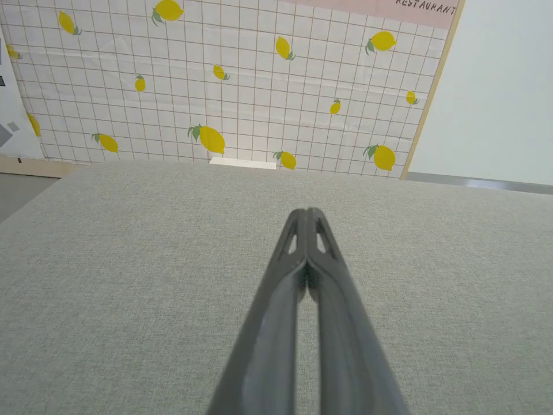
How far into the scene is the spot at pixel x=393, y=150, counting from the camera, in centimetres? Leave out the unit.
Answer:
94.6
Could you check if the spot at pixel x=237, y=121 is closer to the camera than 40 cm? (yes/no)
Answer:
No
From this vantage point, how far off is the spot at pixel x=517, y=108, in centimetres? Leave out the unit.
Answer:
102.3
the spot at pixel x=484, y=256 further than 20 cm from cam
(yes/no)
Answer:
Yes
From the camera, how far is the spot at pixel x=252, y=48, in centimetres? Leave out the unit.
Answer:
78.9
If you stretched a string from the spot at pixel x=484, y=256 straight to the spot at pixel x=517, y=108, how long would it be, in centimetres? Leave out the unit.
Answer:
110.6
